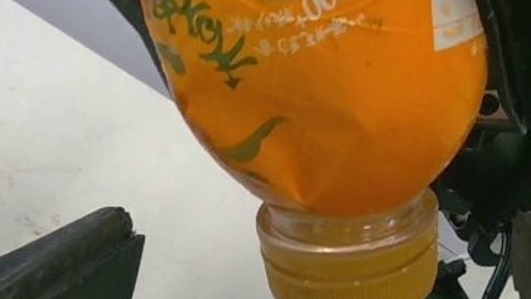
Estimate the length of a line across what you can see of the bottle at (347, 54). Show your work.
True size ≈ 6.1 cm
Endpoints: (159, 61), (484, 50)
Apparent size = √((484 − 159)² + (61 − 50)²) = 325 px
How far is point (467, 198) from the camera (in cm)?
29.7
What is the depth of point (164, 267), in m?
0.524
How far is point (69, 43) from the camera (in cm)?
68.5
